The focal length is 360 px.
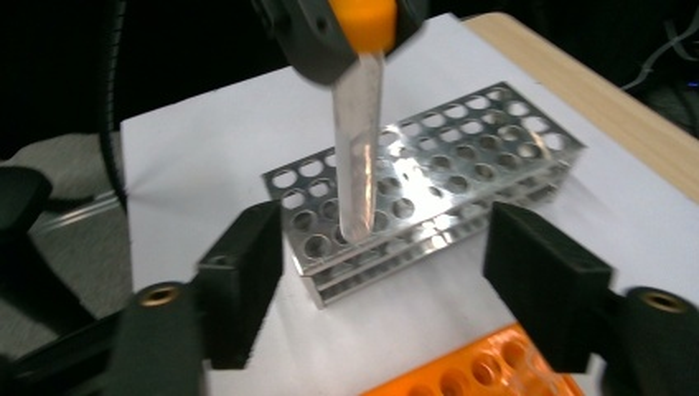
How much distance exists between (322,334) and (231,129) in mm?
279

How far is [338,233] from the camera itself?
0.858ft

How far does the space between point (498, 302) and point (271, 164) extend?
26.9 cm

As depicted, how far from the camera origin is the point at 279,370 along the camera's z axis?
0.909ft

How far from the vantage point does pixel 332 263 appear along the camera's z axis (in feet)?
0.815

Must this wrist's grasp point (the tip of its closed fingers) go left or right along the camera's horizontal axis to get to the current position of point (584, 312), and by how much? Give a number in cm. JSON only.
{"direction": "right", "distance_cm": 3.6}

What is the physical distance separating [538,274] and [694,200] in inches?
15.87

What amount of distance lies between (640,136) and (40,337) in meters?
1.457

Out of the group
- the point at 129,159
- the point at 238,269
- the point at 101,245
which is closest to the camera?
the point at 238,269

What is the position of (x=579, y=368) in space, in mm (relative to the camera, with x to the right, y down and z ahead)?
(47, 35, 72)

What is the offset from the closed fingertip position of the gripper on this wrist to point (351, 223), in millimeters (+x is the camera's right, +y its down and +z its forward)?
(-8, 4, 36)

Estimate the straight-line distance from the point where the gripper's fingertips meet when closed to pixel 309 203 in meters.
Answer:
0.168

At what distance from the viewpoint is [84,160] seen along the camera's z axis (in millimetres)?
1436

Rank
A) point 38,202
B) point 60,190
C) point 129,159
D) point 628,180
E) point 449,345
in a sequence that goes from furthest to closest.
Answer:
point 60,190, point 129,159, point 38,202, point 628,180, point 449,345

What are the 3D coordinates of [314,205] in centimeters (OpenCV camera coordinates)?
(-2.7, 0.6, 27.4)

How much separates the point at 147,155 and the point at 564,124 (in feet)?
1.596

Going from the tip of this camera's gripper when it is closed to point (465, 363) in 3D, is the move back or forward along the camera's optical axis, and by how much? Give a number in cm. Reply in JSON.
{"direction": "forward", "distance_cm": 11.0}

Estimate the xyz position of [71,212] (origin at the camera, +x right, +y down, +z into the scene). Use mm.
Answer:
(-990, 51, 1268)

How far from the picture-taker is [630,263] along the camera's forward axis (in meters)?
0.298

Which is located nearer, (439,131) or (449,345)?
(449,345)

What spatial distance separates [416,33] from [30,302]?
1.980 feet

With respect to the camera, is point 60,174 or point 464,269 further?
point 60,174

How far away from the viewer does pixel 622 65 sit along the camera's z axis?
1.216 m

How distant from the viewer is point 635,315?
0.058 metres

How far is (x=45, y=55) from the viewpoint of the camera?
1.029 metres

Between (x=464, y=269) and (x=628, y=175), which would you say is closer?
(x=464, y=269)

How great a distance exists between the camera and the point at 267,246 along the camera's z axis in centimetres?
8.9
